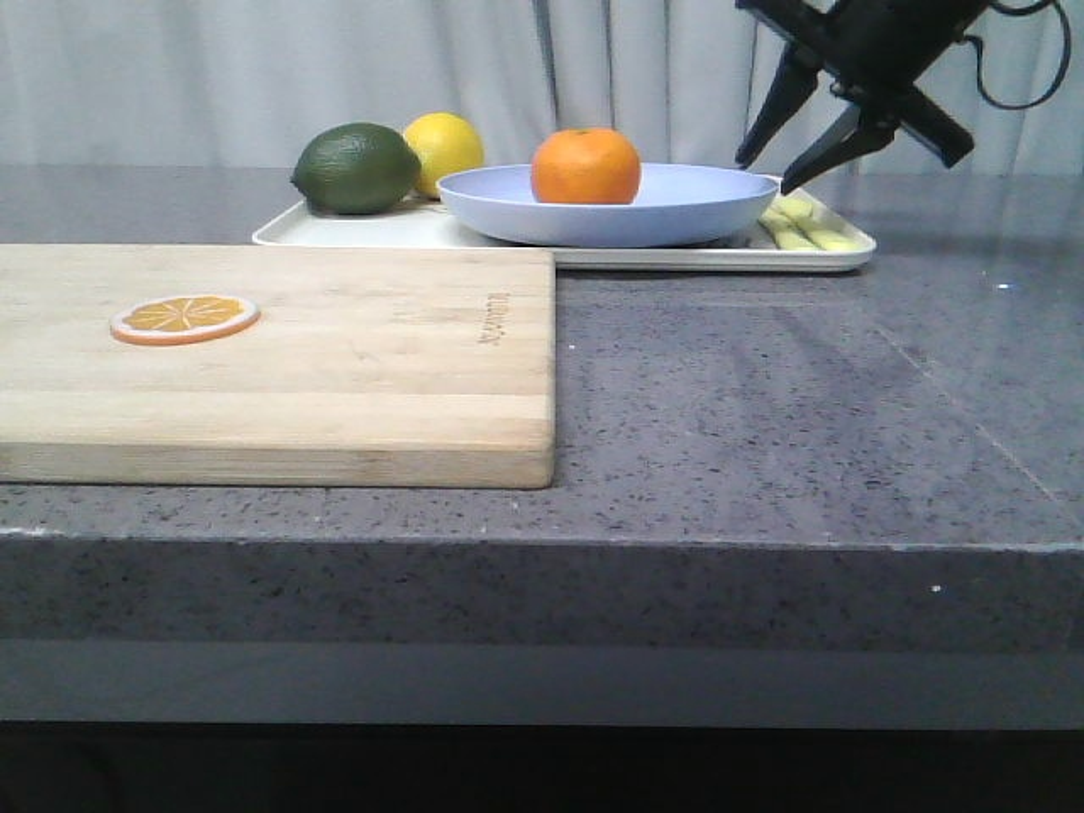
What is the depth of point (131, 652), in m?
0.283
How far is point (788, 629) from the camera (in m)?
0.253
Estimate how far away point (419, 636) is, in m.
0.256
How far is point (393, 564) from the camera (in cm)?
24.6
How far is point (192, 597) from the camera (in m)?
0.252
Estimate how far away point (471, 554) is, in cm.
24.5
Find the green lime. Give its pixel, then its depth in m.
(359, 168), 0.585 m
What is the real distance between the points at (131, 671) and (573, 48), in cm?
67.0
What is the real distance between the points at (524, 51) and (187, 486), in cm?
63.0
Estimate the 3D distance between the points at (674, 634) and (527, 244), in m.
0.283
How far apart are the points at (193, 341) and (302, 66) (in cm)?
58.2
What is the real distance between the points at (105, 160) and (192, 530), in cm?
73.3
